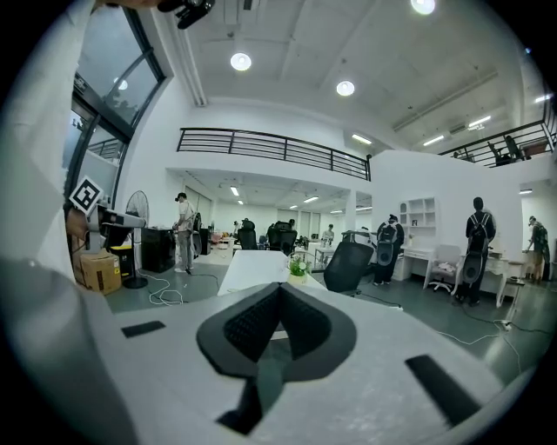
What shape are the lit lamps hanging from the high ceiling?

Round

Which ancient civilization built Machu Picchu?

The Inca

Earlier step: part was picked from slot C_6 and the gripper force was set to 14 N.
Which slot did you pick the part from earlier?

Slot C_6

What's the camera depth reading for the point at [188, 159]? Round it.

Approximately 2.9 meters.

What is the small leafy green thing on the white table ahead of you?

It is a small plant.

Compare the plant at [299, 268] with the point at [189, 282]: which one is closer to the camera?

the plant at [299, 268]

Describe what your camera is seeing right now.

A fisheye view shows a bright white office or workshop with a black gripper in front, white tables, office chairs, several people and a railed upper level.

